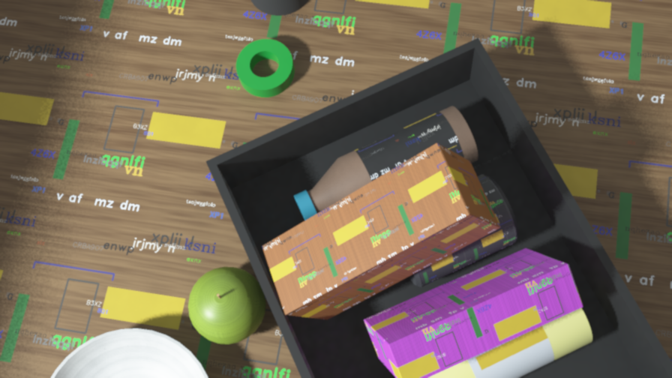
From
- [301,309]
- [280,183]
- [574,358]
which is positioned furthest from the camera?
[280,183]

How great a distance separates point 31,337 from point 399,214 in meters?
0.415

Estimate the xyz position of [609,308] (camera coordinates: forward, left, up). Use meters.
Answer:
(0.846, -0.261, -0.114)

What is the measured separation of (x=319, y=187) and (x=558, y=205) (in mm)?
233

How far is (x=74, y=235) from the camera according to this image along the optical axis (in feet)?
3.068

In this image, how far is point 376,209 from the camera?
76.4 centimetres

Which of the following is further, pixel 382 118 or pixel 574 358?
pixel 382 118

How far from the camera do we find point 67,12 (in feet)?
3.372

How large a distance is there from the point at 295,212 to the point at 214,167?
104 millimetres

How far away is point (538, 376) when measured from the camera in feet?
2.783

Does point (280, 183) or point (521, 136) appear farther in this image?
point (280, 183)

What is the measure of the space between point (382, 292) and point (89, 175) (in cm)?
34.2

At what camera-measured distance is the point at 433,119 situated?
2.902ft

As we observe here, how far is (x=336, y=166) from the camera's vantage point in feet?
2.885

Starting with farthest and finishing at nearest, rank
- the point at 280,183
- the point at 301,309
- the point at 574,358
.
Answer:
the point at 280,183, the point at 574,358, the point at 301,309

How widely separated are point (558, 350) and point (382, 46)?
383 millimetres

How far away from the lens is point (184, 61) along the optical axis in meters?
0.994

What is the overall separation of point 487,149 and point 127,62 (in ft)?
1.354

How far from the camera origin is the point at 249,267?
2.983 feet

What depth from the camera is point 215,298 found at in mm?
830

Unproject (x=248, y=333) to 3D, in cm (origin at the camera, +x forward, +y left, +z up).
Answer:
(84.6, 8.4, -13.8)

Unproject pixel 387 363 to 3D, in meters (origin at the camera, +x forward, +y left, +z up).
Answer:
(0.787, -0.046, -0.155)

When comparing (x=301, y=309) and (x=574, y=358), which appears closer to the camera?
(x=301, y=309)
